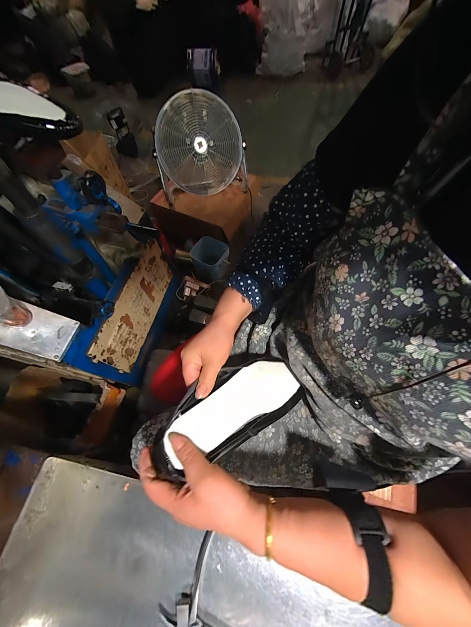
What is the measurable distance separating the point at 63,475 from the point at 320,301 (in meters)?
0.55

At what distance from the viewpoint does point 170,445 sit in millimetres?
266

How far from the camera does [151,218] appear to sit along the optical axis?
1408 mm

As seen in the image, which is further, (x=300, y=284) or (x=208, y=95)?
(x=208, y=95)

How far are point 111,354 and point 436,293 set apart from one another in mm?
943

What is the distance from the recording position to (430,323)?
18.2 cm

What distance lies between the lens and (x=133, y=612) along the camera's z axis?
0.33 m

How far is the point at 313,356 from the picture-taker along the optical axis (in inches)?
13.80

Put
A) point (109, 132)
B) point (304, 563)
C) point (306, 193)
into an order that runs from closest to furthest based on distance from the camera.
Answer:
1. point (304, 563)
2. point (306, 193)
3. point (109, 132)

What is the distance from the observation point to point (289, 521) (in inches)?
9.00

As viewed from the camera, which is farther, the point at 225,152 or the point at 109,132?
the point at 109,132

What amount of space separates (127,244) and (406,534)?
971mm

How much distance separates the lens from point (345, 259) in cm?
24.0

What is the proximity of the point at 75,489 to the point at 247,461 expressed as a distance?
1.049 ft

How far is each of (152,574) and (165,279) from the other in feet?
3.43

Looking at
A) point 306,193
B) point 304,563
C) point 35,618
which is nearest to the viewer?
point 304,563

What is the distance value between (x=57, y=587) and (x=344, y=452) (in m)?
0.50

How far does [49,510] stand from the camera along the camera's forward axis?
1.272 feet

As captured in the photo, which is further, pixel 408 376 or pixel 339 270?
pixel 339 270

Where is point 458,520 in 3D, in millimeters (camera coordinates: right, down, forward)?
(221, 205, 217)

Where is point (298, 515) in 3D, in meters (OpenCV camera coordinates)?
(0.068, 0.216, 0.236)

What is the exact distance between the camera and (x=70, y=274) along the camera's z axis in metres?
0.81

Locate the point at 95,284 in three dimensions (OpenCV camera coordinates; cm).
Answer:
(-51.8, -10.7, 81.3)
